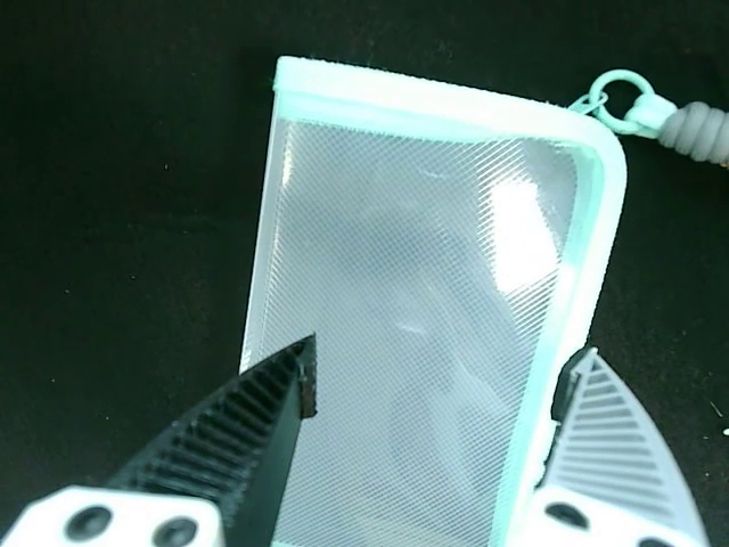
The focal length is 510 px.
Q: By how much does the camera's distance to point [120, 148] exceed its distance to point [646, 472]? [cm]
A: Approx. 15.0 centimeters
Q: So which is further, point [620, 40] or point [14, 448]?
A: Point [14, 448]
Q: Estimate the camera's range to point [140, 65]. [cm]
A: Approx. 22.7 centimeters
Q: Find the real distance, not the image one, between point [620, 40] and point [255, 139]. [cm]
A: Approx. 15.1 centimeters
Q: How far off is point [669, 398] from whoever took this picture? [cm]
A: Approx. 21.9 centimeters
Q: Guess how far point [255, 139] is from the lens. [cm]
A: Approx. 22.4 centimeters
